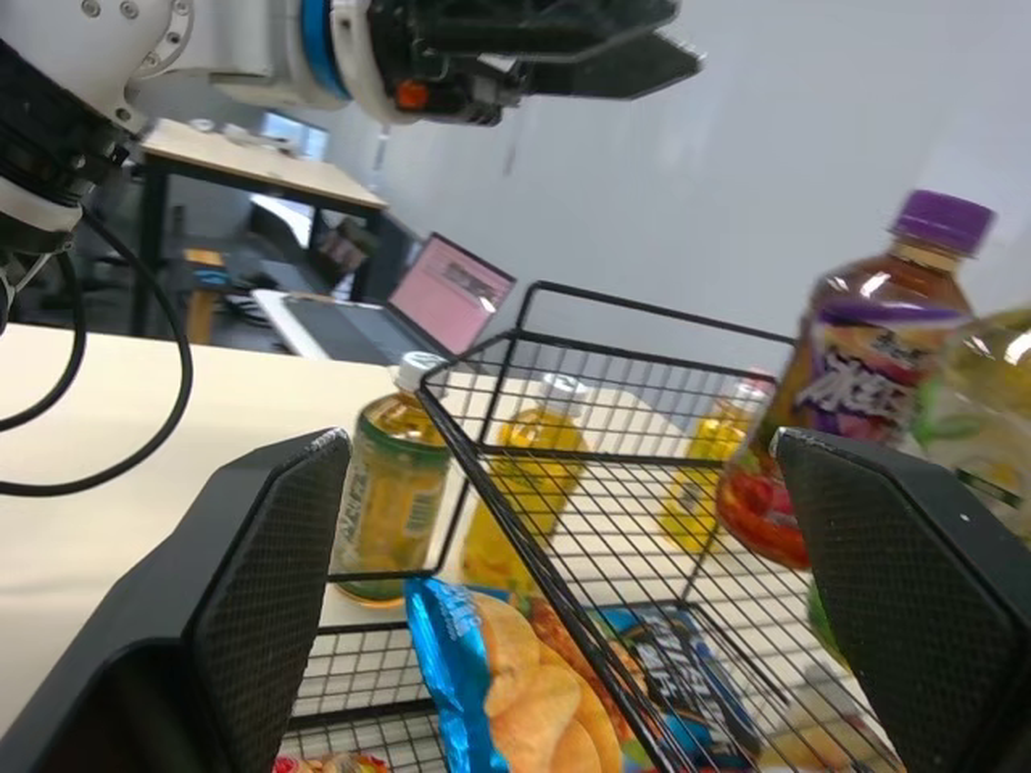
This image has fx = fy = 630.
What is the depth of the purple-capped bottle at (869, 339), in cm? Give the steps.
Real span: about 15.1 cm
Endpoints: (751, 550), (951, 196)
Span in pixels = sqrt((951 - 751)^2 + (550 - 196)^2) = 407 px
Distance from the camera = focal length * real span / span in pixels = 630 * 15.1 / 407 = 23.4 cm
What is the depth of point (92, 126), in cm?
24.2
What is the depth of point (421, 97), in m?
0.23
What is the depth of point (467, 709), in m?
0.26
